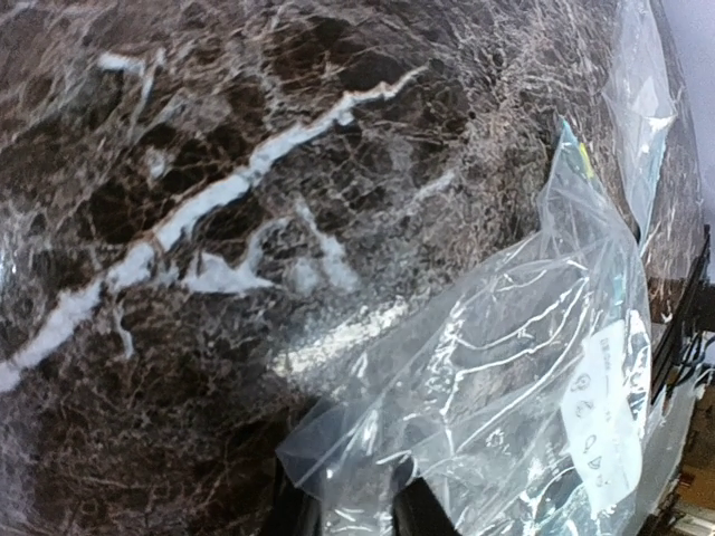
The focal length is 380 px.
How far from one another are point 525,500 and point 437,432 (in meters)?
0.073

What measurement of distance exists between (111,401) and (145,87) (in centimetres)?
7.0

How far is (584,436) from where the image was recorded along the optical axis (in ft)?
0.452

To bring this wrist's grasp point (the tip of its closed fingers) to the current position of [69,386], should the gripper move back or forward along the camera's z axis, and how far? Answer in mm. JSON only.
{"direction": "back", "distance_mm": 26}

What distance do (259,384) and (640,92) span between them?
299 millimetres

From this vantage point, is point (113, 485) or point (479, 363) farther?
point (479, 363)

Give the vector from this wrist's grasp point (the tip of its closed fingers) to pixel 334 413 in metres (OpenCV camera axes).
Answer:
(-0.006, -0.015, 0.007)

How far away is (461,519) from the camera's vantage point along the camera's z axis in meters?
0.123

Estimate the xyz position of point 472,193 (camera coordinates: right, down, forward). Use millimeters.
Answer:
(41, -25, 120)

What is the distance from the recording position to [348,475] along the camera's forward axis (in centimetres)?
9.4

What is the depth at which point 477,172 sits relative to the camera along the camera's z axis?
0.121m

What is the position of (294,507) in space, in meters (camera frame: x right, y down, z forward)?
(-0.011, 0.049, 0.068)

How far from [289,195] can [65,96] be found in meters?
0.058

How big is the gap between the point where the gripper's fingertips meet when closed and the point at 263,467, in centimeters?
2.5

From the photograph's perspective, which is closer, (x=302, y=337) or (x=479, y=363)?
(x=302, y=337)

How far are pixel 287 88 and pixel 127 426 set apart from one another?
0.292 feet

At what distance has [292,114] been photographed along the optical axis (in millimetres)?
88

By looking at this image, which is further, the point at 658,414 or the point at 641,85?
the point at 658,414

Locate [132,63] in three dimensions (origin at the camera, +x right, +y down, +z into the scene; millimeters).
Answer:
(-48, -46, 67)

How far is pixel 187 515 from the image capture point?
0.265ft

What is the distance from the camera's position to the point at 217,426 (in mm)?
84

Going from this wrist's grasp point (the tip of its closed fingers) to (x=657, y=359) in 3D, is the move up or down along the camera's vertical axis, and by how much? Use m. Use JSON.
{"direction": "down", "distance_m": 0.032}

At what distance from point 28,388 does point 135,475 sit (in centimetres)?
3.3

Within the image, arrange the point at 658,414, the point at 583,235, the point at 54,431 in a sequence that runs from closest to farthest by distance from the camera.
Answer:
the point at 54,431, the point at 583,235, the point at 658,414

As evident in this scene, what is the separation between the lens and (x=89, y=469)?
6.8 cm

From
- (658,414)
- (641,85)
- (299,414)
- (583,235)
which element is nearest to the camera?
(299,414)

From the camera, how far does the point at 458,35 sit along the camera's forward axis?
0.114m
